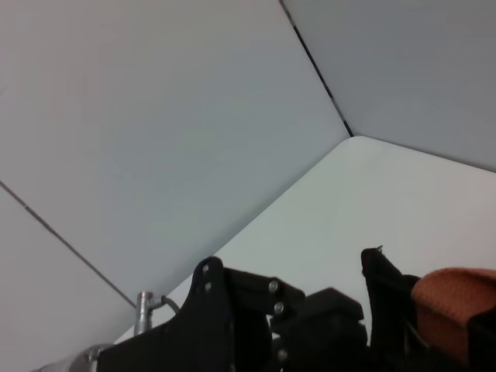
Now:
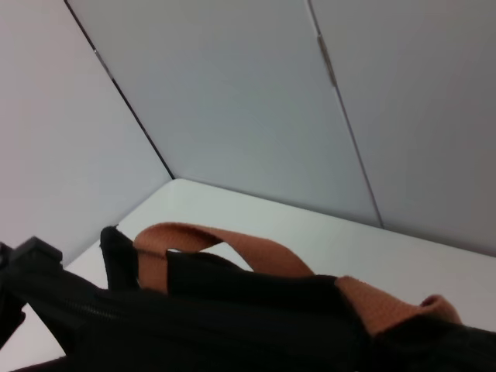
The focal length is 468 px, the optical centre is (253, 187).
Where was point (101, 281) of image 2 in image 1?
[287, 249]
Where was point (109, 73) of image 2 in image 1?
[294, 19]
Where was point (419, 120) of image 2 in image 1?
out of view
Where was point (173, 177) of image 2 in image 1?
[351, 134]
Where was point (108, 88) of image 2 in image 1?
[292, 37]
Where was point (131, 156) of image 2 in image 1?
[311, 111]
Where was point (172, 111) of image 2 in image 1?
[369, 63]
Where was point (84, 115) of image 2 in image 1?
[268, 68]
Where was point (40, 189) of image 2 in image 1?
[225, 149]
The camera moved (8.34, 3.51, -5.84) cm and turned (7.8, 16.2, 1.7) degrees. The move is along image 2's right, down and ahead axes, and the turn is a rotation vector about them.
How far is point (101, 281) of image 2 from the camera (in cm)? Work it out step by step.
Same point in image 1: (287, 249)
Lens distortion: small
With the camera's turn undone = (287, 249) rotated by (-7.8, -16.2, -1.7) degrees = (155, 319)
Disparity in x = 155 - 101 = 54 px
Pixels from centre = 155 - 253 = -98 px
Depth = (focal length * move right - pixels from centre * move ahead) / disparity = (468 * 8.34 - (-98) * (-5.84)) / 54 = (3903.12 - 572.32) / 54 = 3330.8 / 54 = 61.7 cm
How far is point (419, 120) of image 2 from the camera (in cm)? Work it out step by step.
Same point in image 1: out of view, so can't triangulate
Estimated depth ≈ 35.8 cm
